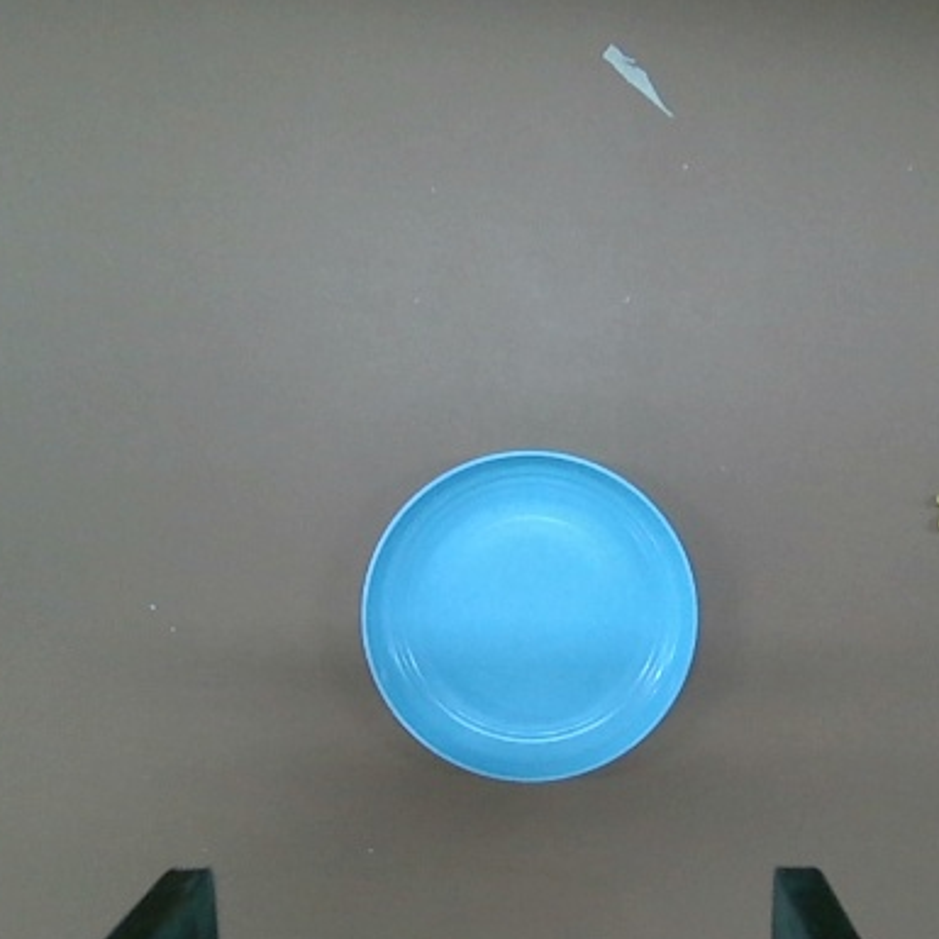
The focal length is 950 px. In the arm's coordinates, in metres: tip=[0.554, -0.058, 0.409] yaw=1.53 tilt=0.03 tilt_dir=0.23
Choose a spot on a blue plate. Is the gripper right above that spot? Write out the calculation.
Blue plate: at (530, 584)
Where the gripper would land: (534, 556)
Error right in the image ≈ -0.003 m
Error up in the image ≈ -0.017 m
Image right, in the arm's axes = (cos(yaw), sin(yaw)) = (cos(1.53), sin(1.53)) = (0.041, 0.999)
Image up, in the arm's axes = (-sin(yaw), cos(yaw)) = (-0.999, 0.041)
Move = error right * image right + error up * image up = -0.003 * (0.041, 0.999) + (-0.017) * (-0.999, 0.041) = (0.017, -0.004) m
Goal = tip + move = (0.554, -0.058) + (0.017, -0.004) = (0.571, -0.062) m
Length of the move = sqrt(0.017^2 + (-0.004)^2) = 0.017 m
Lined up (within 0.02 m)? 0.017 < 0.02, so yes
